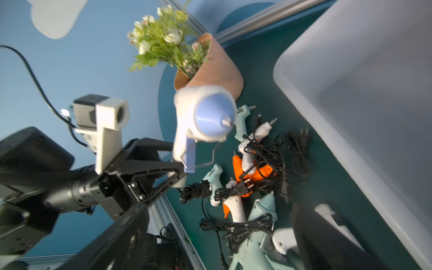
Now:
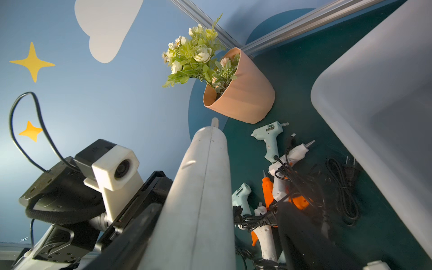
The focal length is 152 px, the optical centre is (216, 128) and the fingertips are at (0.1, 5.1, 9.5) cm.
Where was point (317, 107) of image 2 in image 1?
[279, 83]
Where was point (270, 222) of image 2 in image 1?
[240, 191]
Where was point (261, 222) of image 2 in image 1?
[232, 193]
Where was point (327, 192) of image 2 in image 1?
[286, 159]
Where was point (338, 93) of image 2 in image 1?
[294, 72]
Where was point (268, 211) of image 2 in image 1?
[239, 182]
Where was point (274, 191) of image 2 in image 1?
[243, 164]
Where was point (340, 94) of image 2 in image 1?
[296, 73]
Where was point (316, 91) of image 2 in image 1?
[277, 69]
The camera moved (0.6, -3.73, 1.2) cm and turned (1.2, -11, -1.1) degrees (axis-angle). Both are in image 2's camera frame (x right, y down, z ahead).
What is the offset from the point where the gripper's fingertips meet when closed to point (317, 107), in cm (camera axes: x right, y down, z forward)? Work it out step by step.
Same point in image 1: (279, 83)
Lens distortion: small, but non-square pixels can throw off triangulation
Estimated depth ≈ 23.7 cm
Right of the camera ≈ 15.9 cm
Down from the camera ≈ -3.0 cm
Offset = (right, down, depth) − fingertips = (15.9, -3.0, 23.7) − (0.1, 5.1, 9.5) = (15.8, -8.1, 14.2) cm
Between the fingers? no
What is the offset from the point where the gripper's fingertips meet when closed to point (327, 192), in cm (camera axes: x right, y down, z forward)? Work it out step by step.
Same point in image 1: (286, 159)
Lens distortion: small, but non-square pixels can throw off triangulation
Estimated depth ≈ 27.0 cm
Right of the camera ≈ 19.9 cm
Down from the camera ≈ 10.7 cm
Offset = (right, down, depth) − fingertips = (19.9, 10.7, 27.0) − (0.1, 5.1, 9.5) = (19.8, 5.6, 17.5) cm
Between the fingers? no
